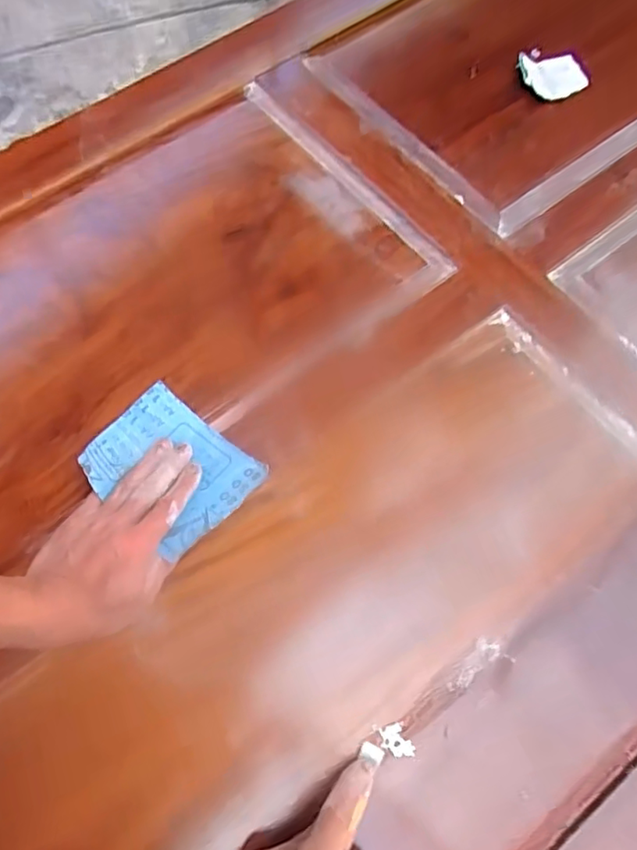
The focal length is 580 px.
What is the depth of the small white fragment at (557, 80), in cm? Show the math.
Edge pixels: (519, 77), (588, 77)
Actual size ≈ 7.9 cm
Size in the image = 588 − 519 = 69 px
Depth = focal length × actual size ÷ size in the image = 580 × 7.9 ÷ 69 = 66.4 cm
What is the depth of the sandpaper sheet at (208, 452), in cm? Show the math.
Edge pixels: (116, 418), (226, 519)
Actual size ≈ 12.4 cm
Size in the image = √((226 − 116)² + (519 − 418)²) = 149 px
Depth = focal length × actual size ÷ size in the image = 580 × 12.4 ÷ 149 = 48.3 cm
